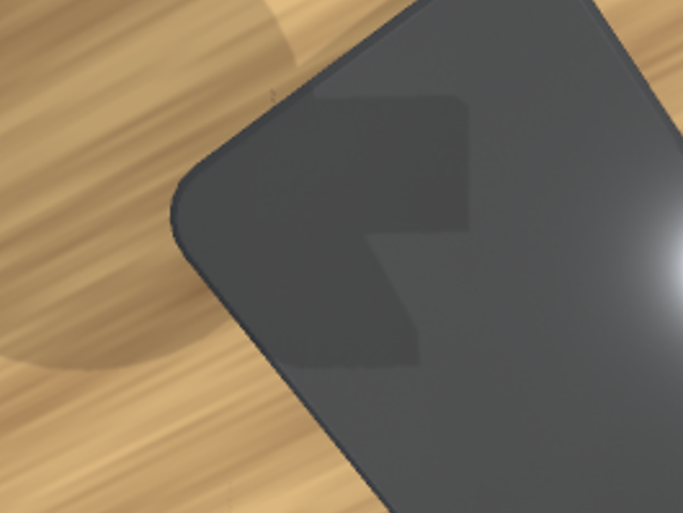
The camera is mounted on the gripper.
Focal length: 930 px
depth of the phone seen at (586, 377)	14.5 centimetres
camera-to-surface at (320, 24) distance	14.4 centimetres
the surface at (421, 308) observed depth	14.5 centimetres
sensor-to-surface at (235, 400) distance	16.1 centimetres
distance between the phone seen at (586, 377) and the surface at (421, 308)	2.9 centimetres
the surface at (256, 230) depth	14.5 centimetres
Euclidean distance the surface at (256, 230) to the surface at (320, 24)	3.4 centimetres
